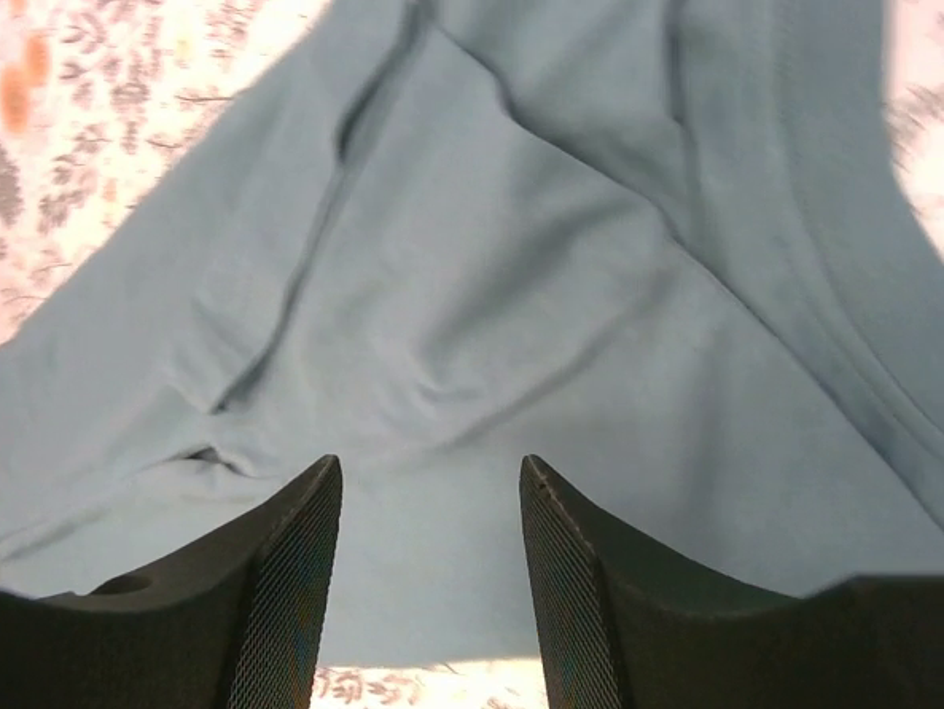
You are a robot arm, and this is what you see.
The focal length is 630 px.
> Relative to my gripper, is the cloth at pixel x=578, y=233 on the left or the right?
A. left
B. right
B. right
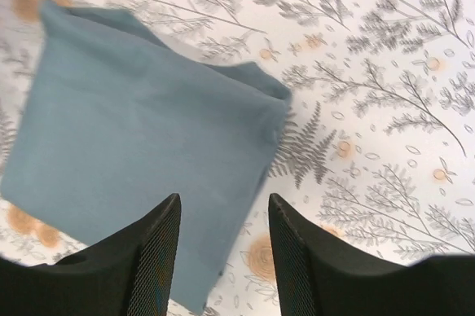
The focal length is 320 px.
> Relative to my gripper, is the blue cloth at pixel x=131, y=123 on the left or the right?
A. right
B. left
B. left
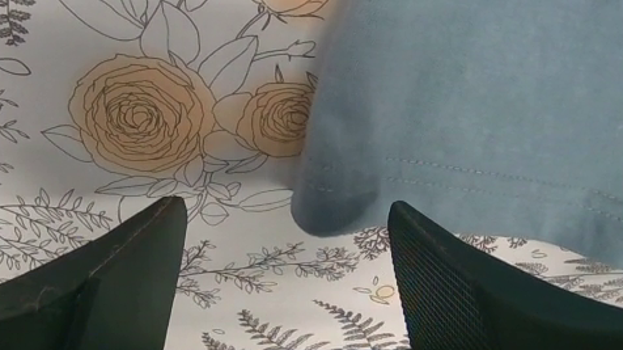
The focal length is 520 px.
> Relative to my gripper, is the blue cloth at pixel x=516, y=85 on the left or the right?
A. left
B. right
B. right
